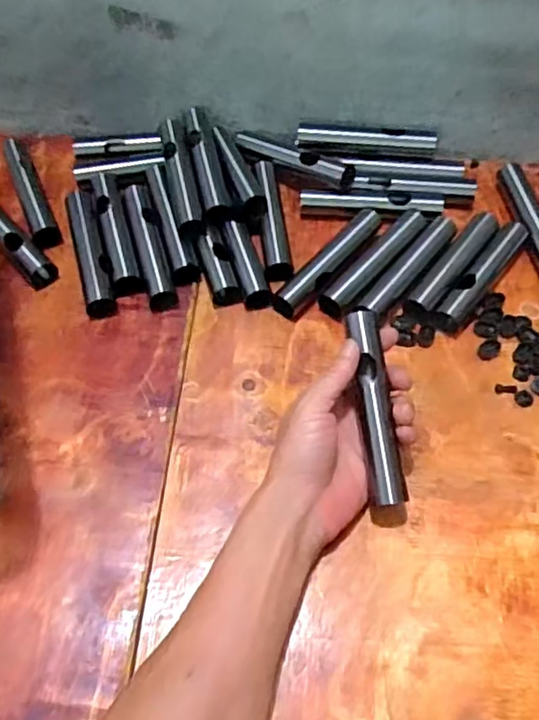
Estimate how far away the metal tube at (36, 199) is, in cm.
60.9
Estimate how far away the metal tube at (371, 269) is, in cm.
56.3
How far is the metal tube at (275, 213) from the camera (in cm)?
59.3
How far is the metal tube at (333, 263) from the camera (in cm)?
56.6
